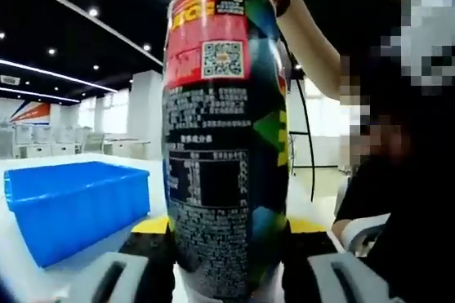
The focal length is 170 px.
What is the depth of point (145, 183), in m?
0.250
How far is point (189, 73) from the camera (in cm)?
6.3
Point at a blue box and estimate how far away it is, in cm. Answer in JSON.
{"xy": [110, 202], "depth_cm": 17.3}
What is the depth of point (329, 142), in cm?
386.9
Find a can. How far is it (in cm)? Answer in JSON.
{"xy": [225, 129], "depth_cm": 6.1}
